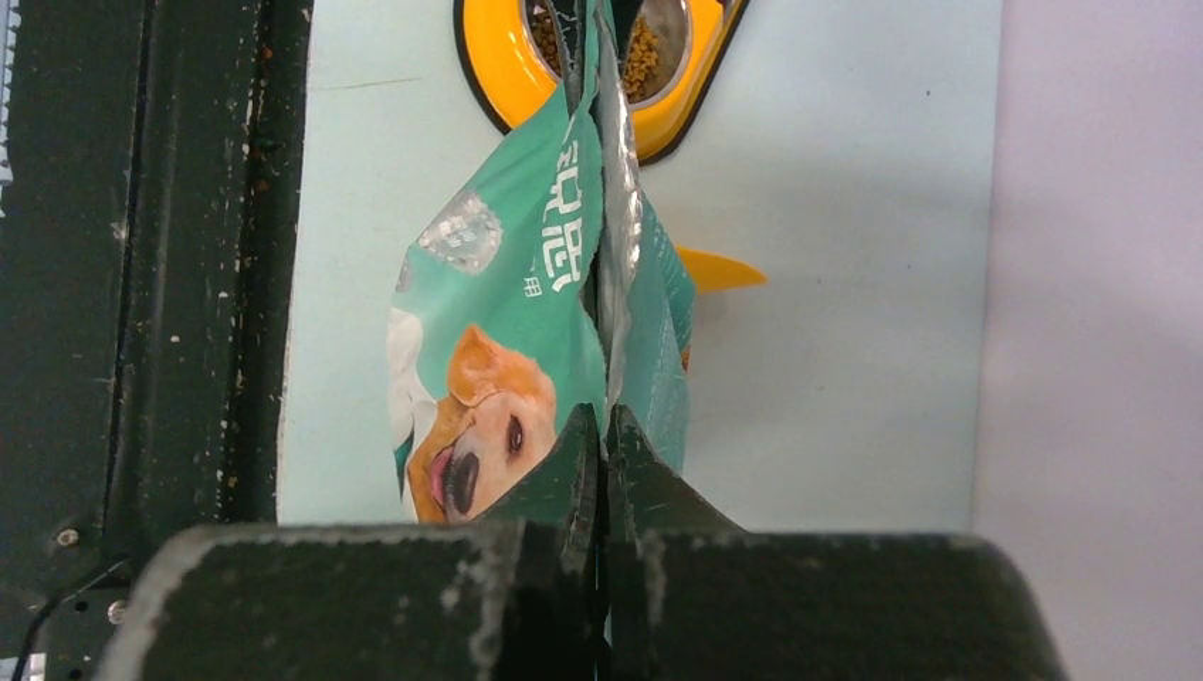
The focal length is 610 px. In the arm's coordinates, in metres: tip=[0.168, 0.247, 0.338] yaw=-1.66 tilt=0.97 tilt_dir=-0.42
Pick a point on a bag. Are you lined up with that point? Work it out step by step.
Bag: pixel (511, 325)
Going straight down, the gripper lands at: (542, 398)
Error right in the picture ≈ -0.006 m
Error up in the picture ≈ 0.023 m
Picture right, in the arm's axes = (cos(yaw), sin(yaw)) = (cos(-1.66), sin(-1.66)) = (-0.089, -0.996)
Picture up, in the arm's axes = (-sin(yaw), cos(yaw)) = (0.996, -0.089)
Move = error right × picture right + error up × picture up = -0.006 × (-0.089, -0.996) + 0.023 × (0.996, -0.089) = (0.023, 0.004) m
Target = tip + move = (0.168, 0.247) + (0.023, 0.004) = (0.191, 0.251) m
Length of the move = √(0.023² + 0.004²) = 0.023 m
Lined up (within 0.02 m)? 0.023 ≥ 0.02, so no
